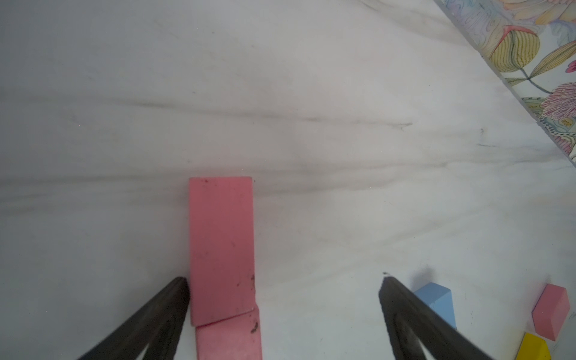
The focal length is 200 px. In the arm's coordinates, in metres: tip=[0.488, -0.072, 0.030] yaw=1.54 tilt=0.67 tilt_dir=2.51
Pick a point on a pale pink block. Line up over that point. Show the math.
Pale pink block: pixel (229, 339)
Going straight down, the gripper lands at: (269, 272)
Error right in the image ≈ -0.024 m
Error up in the image ≈ -0.019 m
Image right, in the arm's axes = (cos(yaw), sin(yaw)) = (cos(1.54), sin(1.54)) = (0.031, 1.000)
Image up, in the arm's axes = (-sin(yaw), cos(yaw)) = (-1.000, 0.031)
Move = error right × image right + error up × image up = -0.024 × (0.031, 1.000) + (-0.019) × (-1.000, 0.031) = (0.018, -0.025) m
New position = tip + move = (0.488, -0.072) + (0.018, -0.025) = (0.506, -0.097) m
Length of the move = √(0.018² + (-0.025)²) = 0.031 m
Lined up before moving (within 0.02 m)? 0.031 ≥ 0.02, so no
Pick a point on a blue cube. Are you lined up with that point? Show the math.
Blue cube: pixel (433, 294)
Going straight down, the gripper lands at: (269, 272)
Error right in the image ≈ 0.132 m
Error up in the image ≈ -0.034 m
Image right, in the arm's axes = (cos(yaw), sin(yaw)) = (cos(1.54), sin(1.54)) = (0.031, 1.000)
Image up, in the arm's axes = (-sin(yaw), cos(yaw)) = (-1.000, 0.031)
Move = error right × image right + error up × image up = 0.132 × (0.031, 1.000) + (-0.034) × (-1.000, 0.031) = (0.038, 0.131) m
New position = tip + move = (0.488, -0.072) + (0.038, 0.131) = (0.526, 0.059) m
Length of the move = √(0.038² + 0.131²) = 0.136 m
Lined up (within 0.02 m)? 0.136 ≥ 0.02, so no
